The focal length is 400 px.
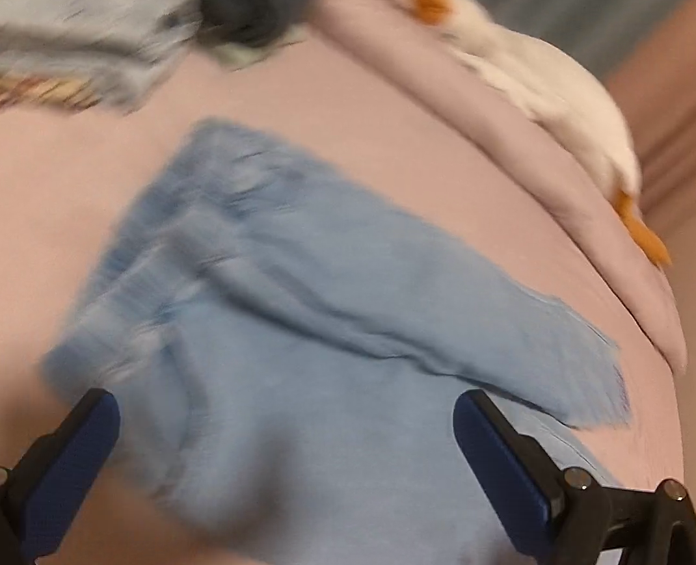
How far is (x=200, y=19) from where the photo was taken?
0.27 m

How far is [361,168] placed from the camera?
0.988 feet

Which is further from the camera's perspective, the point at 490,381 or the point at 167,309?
the point at 490,381

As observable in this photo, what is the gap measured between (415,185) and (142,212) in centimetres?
22.3

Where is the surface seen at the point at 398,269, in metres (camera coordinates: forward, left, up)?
(0.277, -0.035, 0.009)

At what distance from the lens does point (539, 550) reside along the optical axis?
6.0 centimetres

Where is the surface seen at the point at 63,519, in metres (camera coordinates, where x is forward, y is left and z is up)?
(0.058, 0.059, -0.053)

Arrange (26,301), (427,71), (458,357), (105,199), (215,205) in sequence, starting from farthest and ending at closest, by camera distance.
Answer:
(427,71) > (458,357) > (215,205) > (105,199) > (26,301)

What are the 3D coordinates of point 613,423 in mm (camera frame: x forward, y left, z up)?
(384, -329, -169)

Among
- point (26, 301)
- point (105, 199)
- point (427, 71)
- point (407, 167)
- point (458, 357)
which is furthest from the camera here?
point (427, 71)

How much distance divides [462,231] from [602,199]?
14.11 inches

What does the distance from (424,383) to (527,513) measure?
0.18 m

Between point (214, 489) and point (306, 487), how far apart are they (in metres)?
0.05

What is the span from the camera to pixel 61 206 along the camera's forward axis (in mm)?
167

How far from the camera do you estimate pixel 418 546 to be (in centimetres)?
20.1

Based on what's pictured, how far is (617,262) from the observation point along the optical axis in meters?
0.52

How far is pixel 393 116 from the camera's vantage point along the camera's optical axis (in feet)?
1.18

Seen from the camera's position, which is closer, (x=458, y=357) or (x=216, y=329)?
(x=216, y=329)

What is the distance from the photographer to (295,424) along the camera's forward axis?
0.20 m

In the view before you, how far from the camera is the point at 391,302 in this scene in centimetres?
26.1

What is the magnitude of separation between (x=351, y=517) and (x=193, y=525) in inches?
3.32

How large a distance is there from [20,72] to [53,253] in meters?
0.15
